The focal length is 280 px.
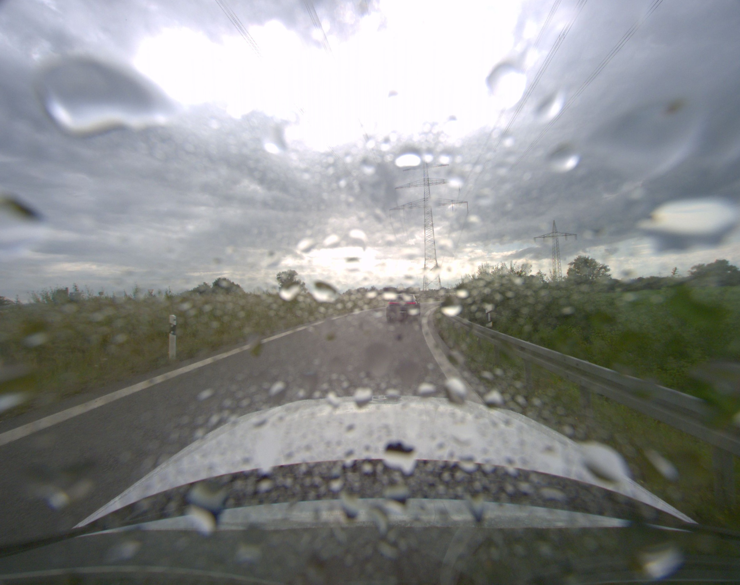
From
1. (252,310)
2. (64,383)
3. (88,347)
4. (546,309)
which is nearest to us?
(64,383)

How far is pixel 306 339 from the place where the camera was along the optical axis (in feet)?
30.0

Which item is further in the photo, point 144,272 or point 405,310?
point 144,272

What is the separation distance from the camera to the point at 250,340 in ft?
28.8

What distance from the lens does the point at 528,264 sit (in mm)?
16556

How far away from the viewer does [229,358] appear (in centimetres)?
653

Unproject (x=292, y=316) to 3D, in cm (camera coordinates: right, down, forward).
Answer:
(-587, 181, 1973)

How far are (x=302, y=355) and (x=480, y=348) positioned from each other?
4492 mm

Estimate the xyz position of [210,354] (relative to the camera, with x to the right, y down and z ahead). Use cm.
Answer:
(-400, 151, 673)

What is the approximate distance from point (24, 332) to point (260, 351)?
6.84 m

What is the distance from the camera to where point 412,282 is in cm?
1446

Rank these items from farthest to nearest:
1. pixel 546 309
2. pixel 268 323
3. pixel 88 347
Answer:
pixel 268 323 → pixel 546 309 → pixel 88 347

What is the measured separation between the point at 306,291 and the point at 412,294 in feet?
66.1

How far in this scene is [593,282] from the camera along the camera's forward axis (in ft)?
40.8

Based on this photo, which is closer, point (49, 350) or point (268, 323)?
point (49, 350)

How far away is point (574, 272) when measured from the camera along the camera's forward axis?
495 inches

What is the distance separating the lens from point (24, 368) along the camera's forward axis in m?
6.76

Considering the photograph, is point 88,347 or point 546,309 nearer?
point 88,347

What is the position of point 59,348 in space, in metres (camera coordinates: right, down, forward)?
(-8.83, 1.59, 7.75)

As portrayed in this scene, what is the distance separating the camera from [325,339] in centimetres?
914

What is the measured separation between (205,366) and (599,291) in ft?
50.2

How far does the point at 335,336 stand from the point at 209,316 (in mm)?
8271

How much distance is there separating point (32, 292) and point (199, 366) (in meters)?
24.4
